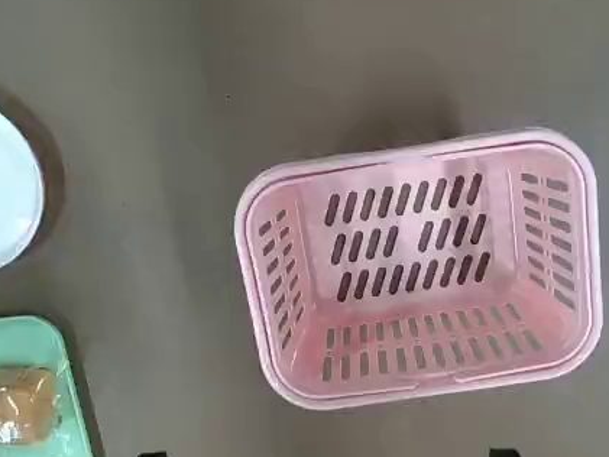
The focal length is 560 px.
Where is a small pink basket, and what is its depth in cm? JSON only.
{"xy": [428, 269], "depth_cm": 58.8}
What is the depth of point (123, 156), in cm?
56.4
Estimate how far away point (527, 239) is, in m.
0.55
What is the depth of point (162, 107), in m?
0.55
